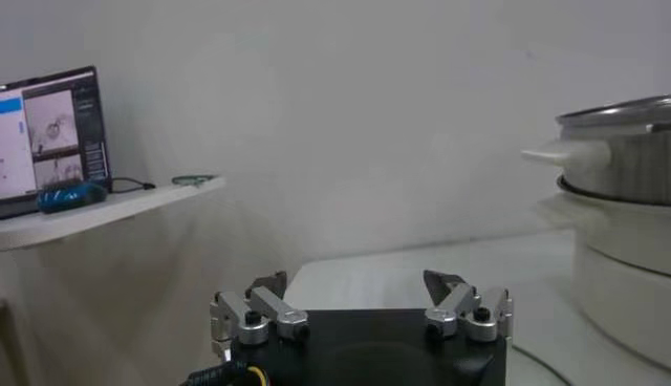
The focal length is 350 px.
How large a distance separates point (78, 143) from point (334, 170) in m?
0.521

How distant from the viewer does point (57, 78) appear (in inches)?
27.16

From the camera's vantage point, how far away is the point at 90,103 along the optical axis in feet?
2.228

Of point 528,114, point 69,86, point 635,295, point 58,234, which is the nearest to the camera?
point 635,295

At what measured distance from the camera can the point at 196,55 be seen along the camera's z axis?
711mm

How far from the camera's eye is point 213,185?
1.905ft

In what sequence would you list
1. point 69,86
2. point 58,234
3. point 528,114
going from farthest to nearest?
point 69,86 → point 528,114 → point 58,234

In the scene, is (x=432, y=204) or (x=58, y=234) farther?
(x=432, y=204)

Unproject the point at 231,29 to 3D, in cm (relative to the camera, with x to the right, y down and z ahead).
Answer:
(-21.7, -33.4, 68.9)

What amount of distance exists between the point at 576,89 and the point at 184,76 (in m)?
0.759

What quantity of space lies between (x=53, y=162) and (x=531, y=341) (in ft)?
2.898

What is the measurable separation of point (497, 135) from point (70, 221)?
0.652 m

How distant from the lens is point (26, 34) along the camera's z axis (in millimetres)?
768

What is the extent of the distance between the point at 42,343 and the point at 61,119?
629mm

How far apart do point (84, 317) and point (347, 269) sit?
72.5 centimetres

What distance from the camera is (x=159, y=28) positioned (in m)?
0.715

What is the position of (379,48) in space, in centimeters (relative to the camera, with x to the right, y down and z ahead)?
(7.6, -27.8, 64.8)

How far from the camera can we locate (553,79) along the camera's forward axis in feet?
1.989

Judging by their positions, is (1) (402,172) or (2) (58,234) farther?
(1) (402,172)

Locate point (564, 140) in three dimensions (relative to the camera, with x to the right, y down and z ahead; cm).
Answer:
(22.5, -5.6, 34.0)

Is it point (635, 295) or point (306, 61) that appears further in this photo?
point (306, 61)

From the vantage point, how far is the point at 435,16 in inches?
24.44

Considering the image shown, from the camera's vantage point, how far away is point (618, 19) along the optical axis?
57.2 cm
